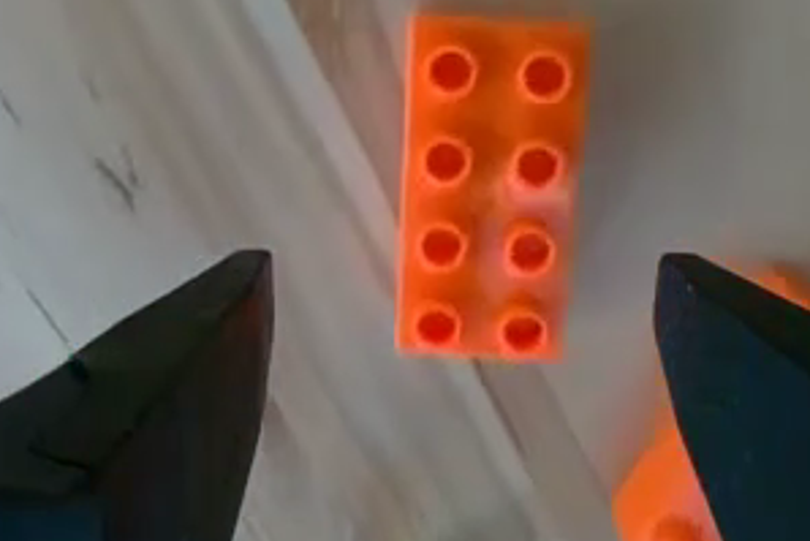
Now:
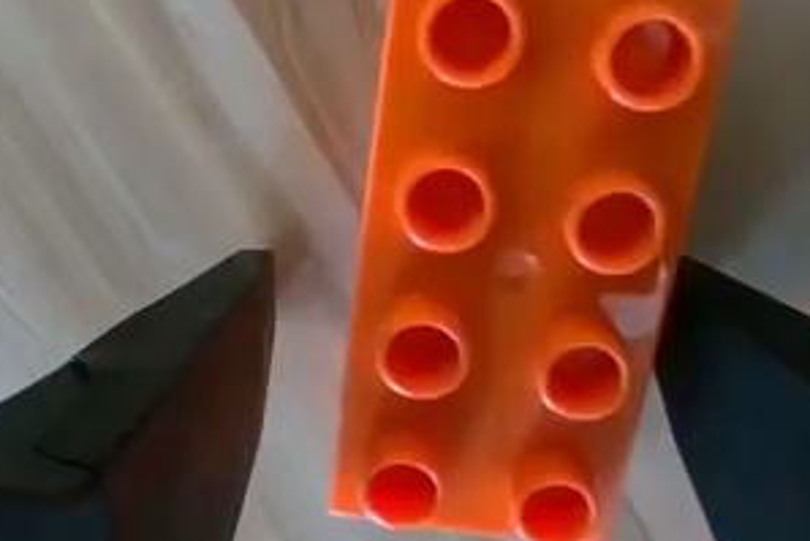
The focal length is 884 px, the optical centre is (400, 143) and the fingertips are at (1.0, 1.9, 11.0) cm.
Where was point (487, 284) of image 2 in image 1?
[472, 204]
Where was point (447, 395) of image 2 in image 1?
[456, 268]
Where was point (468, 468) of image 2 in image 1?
[473, 311]
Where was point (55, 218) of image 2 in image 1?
[190, 165]
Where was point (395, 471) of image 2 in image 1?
[431, 315]
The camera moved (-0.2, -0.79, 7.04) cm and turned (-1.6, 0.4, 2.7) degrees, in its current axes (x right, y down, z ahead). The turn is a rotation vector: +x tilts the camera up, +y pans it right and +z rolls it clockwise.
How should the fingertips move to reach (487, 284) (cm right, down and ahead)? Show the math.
In image 1: (472, 204)
Lens distortion: small
With the camera's turn undone = (472, 204) rotated by (1.6, -0.4, -2.7) degrees = (468, 176)
Shift in y = 176 - 284 = -108 px
Pixels from centre = 176 - 143 = 33 px
Depth = (focal length * move down - pixels from centre * move ahead) / shift = (884 * (-0.79) - 33 * 7.04) / (-108) = (-698.36 - 232.32) / (-108) = -930.68 / (-108) = 8.6 cm
Right of the camera = (x - centre x) * depth / focal length = (487 - 400) * 8.6 / 884 = 0.8 cm
Down from the camera = (y - centre y) * depth / focal length = (284 - 143) * 8.6 / 884 = 1.4 cm
Offset = (right, down, depth) - fingertips = (0.8, 1.4, 8.6) - (1.0, 1.9, 11.0) = (-0.2, -0.5, -2.4) cm
Is that point where the fingertips would close? maybe
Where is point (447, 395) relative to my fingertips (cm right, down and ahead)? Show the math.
In image 1: (456, 268)
Lens distortion: small
With the camera's turn undone = (456, 268) rotated by (1.6, -0.4, -2.7) degrees = (455, 240)
Shift in y = 240 - 395 = -155 px
Pixels from centre = 240 - 143 = 97 px
Depth = (focal length * move down - pixels from centre * move ahead) / shift = (884 * (-0.79) - 97 * 7.04) / (-155) = (-698.36 - 682.88) / (-155) = -1381.24 / (-155) = 8.9 cm
Right of the camera = (x - centre x) * depth / focal length = (447 - 400) * 8.9 / 884 = 0.5 cm
Down from the camera = (y - centre y) * depth / focal length = (395 - 143) * 8.9 / 884 = 2.5 cm
Offset = (right, down, depth) - fingertips = (0.5, 2.5, 8.9) - (1.0, 1.9, 11.0) = (-0.5, 0.6, -2.1) cm
Is that point where the fingertips would close? yes
